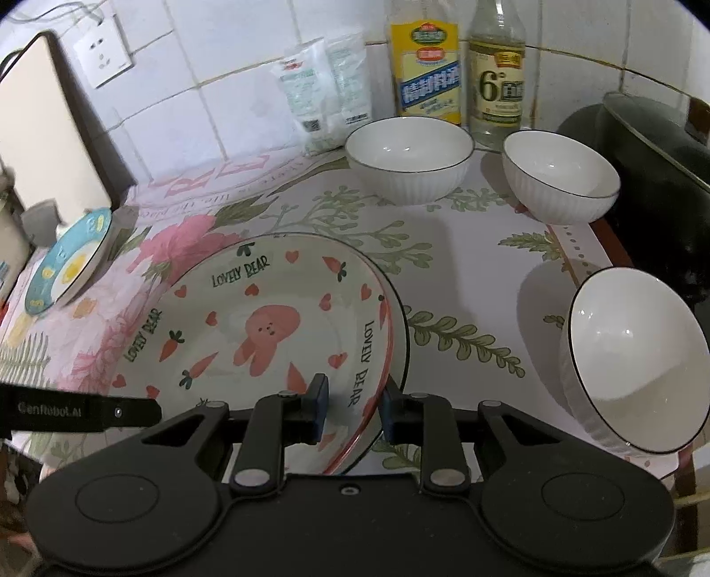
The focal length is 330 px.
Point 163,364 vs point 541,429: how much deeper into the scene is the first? Around 125 mm deeper.
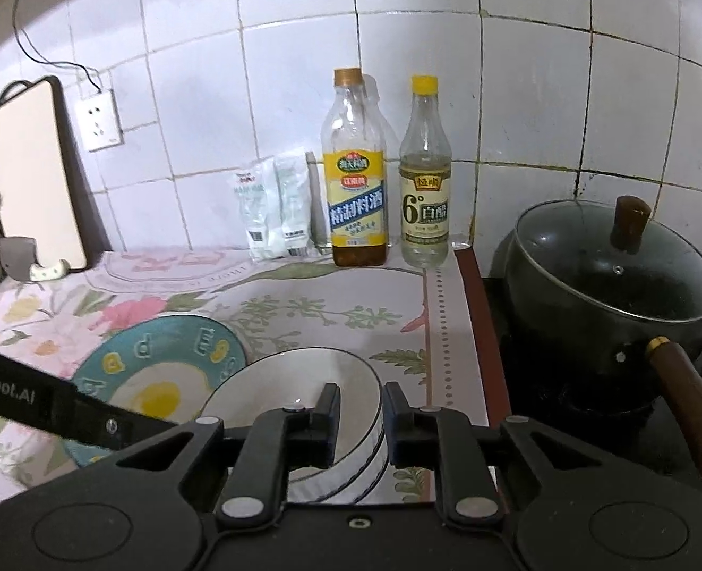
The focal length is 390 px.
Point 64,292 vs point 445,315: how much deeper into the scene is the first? Around 113 mm deeper.
